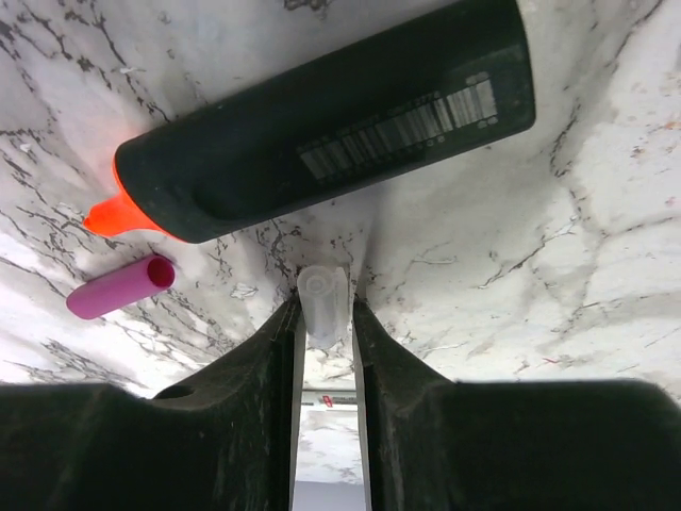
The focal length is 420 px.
Swinging the camera left or right: which one points it more away from the magenta cap seen at 150,276?
right

If a printed copy of the photo were rotated by 180 degrees once, where would the orange cap seen at 117,215 be, left or right?
right

Which way should the orange cap seen at 117,215 slide to reach the nearer side edge of the photo, right or left?
left

